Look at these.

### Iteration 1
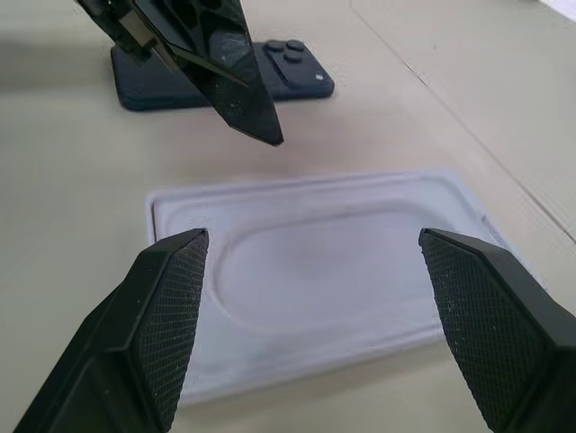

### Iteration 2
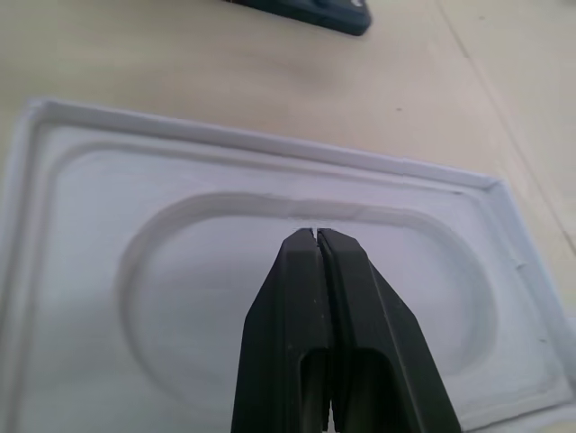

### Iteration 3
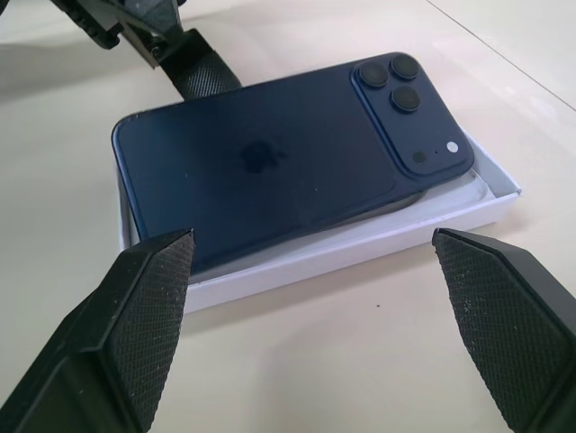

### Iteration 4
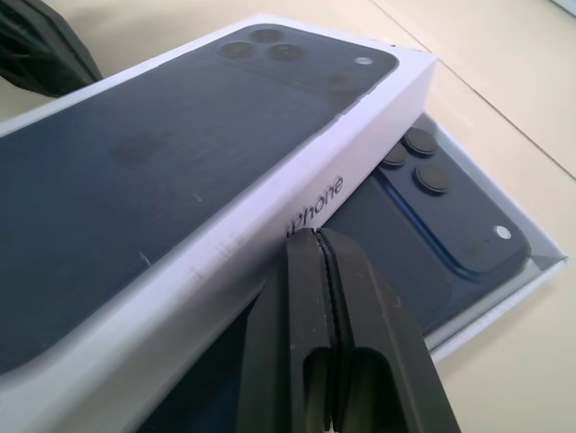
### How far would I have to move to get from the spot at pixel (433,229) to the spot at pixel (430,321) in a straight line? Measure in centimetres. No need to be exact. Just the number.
4

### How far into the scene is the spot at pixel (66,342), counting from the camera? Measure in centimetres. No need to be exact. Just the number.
7

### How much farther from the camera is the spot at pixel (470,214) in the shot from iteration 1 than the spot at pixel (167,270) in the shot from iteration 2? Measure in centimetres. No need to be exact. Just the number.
14

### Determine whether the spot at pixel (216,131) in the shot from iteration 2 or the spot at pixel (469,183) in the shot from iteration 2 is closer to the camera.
spot at pixel (216,131) in the shot from iteration 2

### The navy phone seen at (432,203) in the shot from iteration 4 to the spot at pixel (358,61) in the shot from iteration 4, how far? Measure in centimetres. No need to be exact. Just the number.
6

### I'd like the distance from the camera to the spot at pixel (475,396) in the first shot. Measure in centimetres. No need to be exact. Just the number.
7

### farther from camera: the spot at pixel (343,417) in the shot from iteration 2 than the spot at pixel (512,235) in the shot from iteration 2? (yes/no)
no

